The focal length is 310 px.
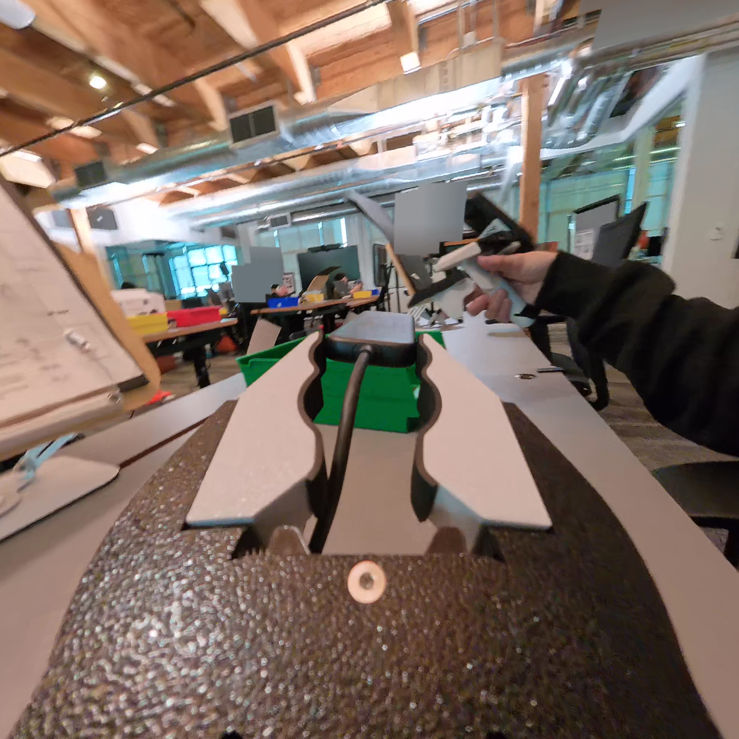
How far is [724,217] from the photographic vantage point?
110.93 inches

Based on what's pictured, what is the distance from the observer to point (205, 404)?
2.015 feet

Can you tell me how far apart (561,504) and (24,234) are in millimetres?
554

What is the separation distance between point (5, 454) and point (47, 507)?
0.317 feet

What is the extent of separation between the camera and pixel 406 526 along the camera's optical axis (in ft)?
0.837

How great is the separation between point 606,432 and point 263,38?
13.550 feet

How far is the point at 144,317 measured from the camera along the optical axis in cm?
175.4

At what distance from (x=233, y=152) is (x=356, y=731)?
4834 mm

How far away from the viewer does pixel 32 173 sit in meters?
4.779

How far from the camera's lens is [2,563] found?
0.261 meters

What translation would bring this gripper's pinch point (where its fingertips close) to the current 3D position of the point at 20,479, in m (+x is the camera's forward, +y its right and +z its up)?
(0.230, -0.430, -0.149)

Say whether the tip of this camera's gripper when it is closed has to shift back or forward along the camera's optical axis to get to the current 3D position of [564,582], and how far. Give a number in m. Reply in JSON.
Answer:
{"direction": "back", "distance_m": 0.099}

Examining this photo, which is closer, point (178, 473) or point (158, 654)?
point (158, 654)

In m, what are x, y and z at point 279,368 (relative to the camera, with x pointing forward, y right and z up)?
(0.108, -0.031, 0.000)

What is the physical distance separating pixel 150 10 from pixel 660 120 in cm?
551.9

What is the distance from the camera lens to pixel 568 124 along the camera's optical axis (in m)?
3.708

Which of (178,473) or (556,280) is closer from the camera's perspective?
(178,473)

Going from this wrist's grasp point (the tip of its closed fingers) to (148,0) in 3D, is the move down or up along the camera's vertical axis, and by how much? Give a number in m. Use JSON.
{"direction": "up", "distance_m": 3.171}

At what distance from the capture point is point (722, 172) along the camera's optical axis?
108.34 inches

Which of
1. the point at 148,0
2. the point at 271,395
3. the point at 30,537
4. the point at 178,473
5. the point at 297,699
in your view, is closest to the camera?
the point at 297,699

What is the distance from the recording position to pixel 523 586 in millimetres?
50

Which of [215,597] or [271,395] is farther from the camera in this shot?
[271,395]

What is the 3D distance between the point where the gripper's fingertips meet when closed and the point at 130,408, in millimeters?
355

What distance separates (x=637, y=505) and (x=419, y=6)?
4.535 m

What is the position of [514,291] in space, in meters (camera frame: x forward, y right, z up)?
(0.414, 0.193, 0.104)

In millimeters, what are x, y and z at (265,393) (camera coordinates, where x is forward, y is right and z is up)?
(97, -33, -7)

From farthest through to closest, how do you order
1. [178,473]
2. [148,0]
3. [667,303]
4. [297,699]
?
[148,0], [667,303], [178,473], [297,699]
